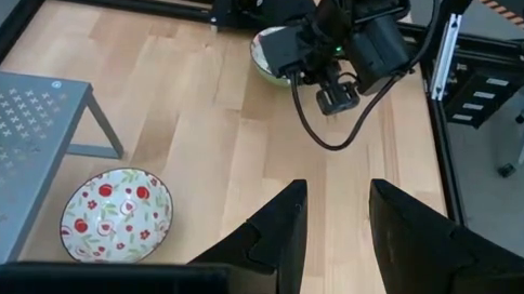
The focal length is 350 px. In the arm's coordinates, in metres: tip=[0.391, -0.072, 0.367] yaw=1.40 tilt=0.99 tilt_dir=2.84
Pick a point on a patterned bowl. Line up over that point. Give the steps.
Patterned bowl: pixel (116, 218)
Going straight down, the gripper lands: below the image
Gap right in the image ~ -0.175 m
Gap up in the image ~ 0.126 m
Image right, in the arm's axes = (cos(yaw), sin(yaw)) = (cos(1.40), sin(1.40)) = (0.170, 0.985)
Image up, in the arm's axes = (-sin(yaw), cos(yaw)) = (-0.985, 0.170)
Move = gap right * image right + gap up * image up = -0.175 * (0.170, 0.985) + 0.126 * (-0.985, 0.170) = (-0.154, -0.151) m
Goal = tip + move = (0.391, -0.072) + (-0.154, -0.151) = (0.237, -0.223) m
Length of the move = sqrt((-0.154)**2 + (-0.151)**2) = 0.216 m
Already lined up (within 0.02 m)? 0.216 >= 0.02, so no
